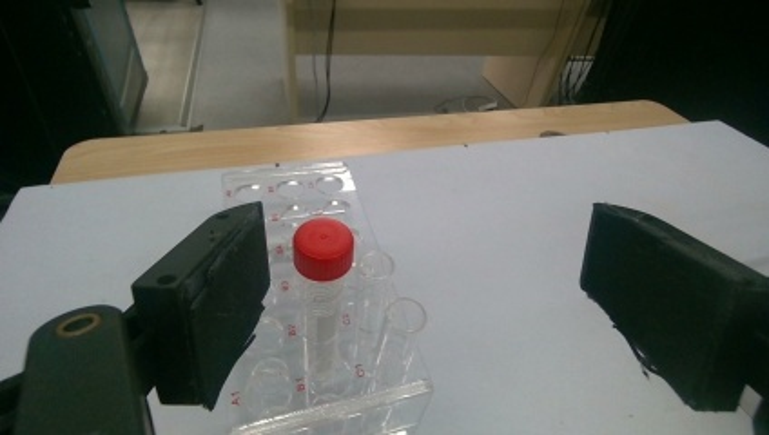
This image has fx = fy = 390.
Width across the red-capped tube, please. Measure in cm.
1.9

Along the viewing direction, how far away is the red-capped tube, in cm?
13.0

